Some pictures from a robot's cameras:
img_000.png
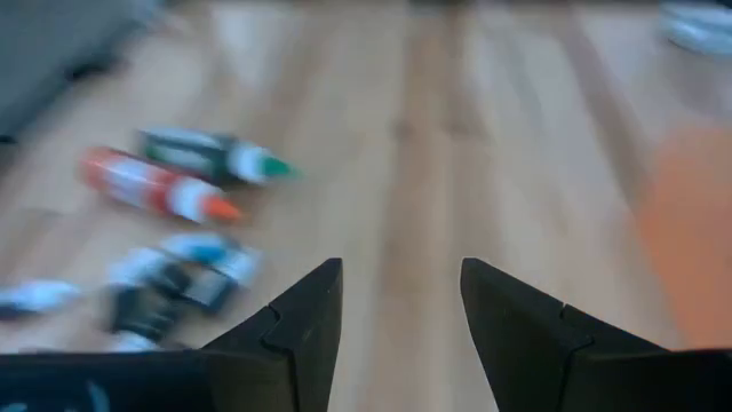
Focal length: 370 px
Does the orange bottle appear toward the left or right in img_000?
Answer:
left
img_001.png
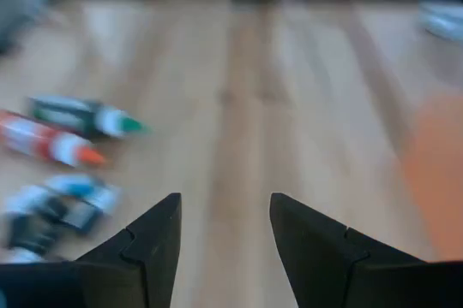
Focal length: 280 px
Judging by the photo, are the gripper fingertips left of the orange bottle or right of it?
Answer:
right
